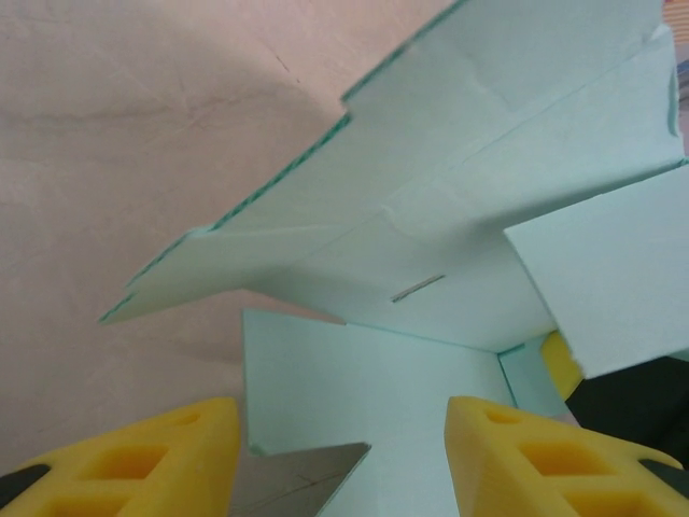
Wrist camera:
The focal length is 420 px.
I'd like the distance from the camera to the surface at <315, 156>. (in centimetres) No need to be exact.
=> Roughly 7 cm from the viewpoint.
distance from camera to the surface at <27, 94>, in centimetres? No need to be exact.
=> Roughly 14 cm from the viewpoint.
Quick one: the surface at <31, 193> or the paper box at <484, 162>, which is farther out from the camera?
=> The surface at <31, 193> is farther.
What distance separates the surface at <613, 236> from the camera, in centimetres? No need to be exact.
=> The depth is 9 cm.
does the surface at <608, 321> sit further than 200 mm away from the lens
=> No.
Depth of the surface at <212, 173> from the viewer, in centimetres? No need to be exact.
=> 17 cm.
